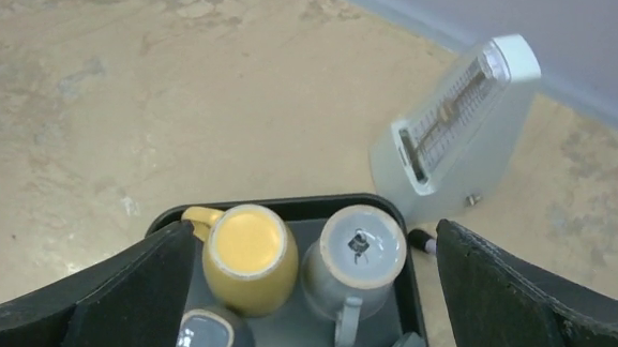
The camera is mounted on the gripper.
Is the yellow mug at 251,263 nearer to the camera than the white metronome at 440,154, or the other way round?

the yellow mug

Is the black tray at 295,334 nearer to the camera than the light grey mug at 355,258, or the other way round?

the light grey mug

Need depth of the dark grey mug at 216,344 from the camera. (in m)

0.320 m

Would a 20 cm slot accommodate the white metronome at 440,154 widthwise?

yes

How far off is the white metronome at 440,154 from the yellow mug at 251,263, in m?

0.181 m

